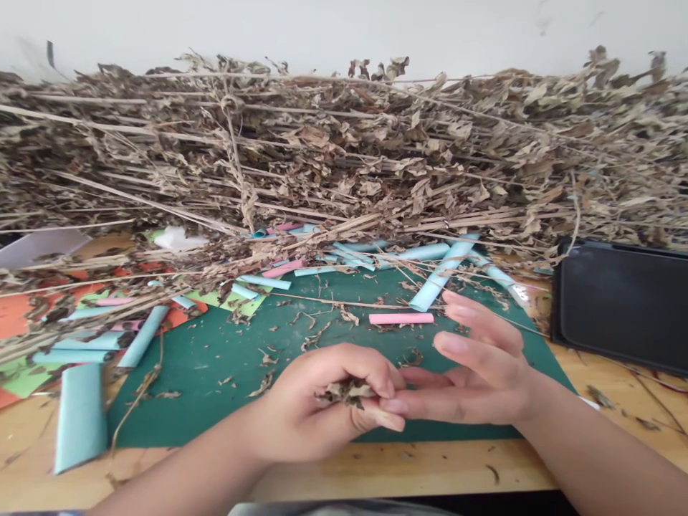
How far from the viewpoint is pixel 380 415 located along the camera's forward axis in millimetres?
106

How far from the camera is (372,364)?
0.110 m

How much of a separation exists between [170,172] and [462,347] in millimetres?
375

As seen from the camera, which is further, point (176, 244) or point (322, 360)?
point (176, 244)

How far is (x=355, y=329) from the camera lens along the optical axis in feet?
0.867

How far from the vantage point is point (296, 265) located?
1.050 ft

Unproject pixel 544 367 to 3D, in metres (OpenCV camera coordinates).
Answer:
(0.206, 0.149, 0.235)

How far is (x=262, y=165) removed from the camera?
316 millimetres

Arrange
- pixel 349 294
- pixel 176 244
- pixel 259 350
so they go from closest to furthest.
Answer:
pixel 259 350 → pixel 349 294 → pixel 176 244

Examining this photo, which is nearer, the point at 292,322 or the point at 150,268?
the point at 292,322

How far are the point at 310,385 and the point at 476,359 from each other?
8.0cm

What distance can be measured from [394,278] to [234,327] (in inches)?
8.58

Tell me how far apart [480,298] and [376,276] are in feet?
0.445

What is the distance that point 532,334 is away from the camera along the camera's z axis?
260mm

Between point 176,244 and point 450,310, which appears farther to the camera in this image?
point 176,244

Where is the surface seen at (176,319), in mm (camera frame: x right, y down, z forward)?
(-208, 102, 279)

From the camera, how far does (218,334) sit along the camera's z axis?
268 millimetres

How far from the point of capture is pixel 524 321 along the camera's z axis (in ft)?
0.885

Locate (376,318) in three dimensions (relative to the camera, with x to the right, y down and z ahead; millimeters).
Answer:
(38, 94, 267)

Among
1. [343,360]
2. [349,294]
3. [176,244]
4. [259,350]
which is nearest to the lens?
[343,360]

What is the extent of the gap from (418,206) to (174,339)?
359 millimetres

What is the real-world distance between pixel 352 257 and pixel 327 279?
2.11 inches

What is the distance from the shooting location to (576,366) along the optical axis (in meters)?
0.239
